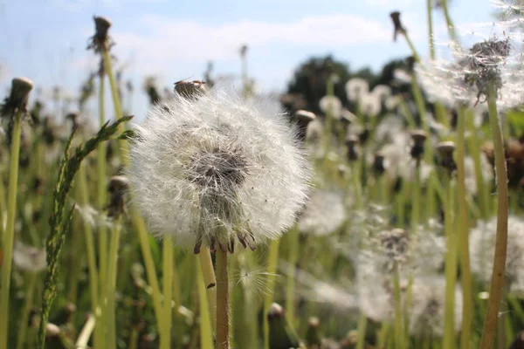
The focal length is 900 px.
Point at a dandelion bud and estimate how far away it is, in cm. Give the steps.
Position in the image: (117, 195)
Opposite edges: (113, 217), (119, 175)
Size in the image = sqrt((119 - 113)**2 + (217 - 175)**2) = 42 px
Real size ~ 1.6 cm
Depth = focal length * real size / size in the image = 900 * 1.6 / 42 = 34.3 cm
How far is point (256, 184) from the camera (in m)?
0.267
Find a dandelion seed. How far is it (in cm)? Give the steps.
Position in the image: (218, 170)
Opposite edges: (131, 156), (307, 186)
Size in the image = sqrt((307 - 131)**2 + (186 - 156)**2) = 179 px
Real size ~ 5.3 cm
Depth = focal length * real size / size in the image = 900 * 5.3 / 179 = 26.6 cm
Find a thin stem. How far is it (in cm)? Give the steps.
Position in the image: (134, 212)
Opposite edges: (105, 50), (160, 325)
Size in the image = sqrt((160 - 105)**2 + (325 - 50)**2) = 280 px
Real size ~ 10.9 cm
Depth = focal length * real size / size in the image = 900 * 10.9 / 280 = 35.0 cm
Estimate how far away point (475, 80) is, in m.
0.293
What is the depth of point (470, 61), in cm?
29.7
